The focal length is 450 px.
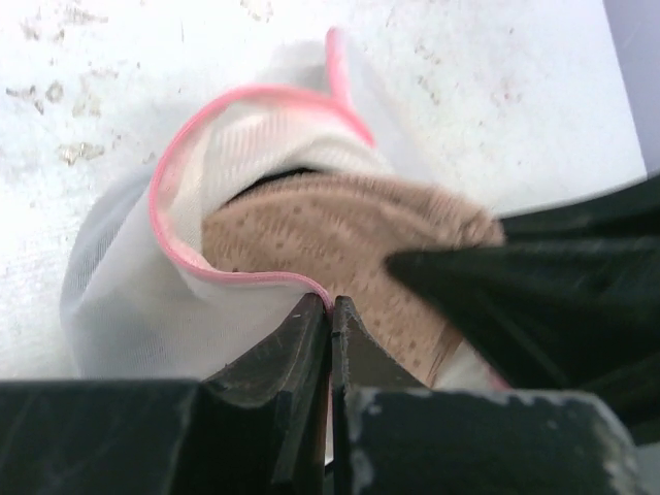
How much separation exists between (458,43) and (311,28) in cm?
15.6

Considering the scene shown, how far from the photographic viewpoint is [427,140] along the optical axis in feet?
1.215

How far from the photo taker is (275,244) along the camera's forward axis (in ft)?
0.563

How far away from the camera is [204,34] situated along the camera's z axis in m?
0.280

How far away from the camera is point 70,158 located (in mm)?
235

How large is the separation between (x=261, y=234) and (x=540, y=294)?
99 mm

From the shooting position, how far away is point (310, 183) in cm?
16.6

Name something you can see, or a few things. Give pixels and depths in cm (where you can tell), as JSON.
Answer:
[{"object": "bag", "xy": [117, 299]}, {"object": "table", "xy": [14, 62], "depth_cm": 22.7}]

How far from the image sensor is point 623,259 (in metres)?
0.124

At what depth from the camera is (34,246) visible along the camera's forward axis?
223mm

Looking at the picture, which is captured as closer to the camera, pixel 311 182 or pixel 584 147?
pixel 311 182

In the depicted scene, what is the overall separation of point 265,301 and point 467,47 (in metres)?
0.357

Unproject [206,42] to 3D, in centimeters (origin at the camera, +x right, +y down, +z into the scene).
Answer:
(-7.6, -12.7, 28.1)

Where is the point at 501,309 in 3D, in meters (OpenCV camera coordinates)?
(0.061, 0.022, 0.156)

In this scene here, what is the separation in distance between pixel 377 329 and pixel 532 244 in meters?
0.073

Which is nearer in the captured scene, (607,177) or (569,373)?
(569,373)

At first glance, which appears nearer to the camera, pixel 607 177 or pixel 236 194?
pixel 236 194

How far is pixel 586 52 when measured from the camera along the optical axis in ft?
1.726
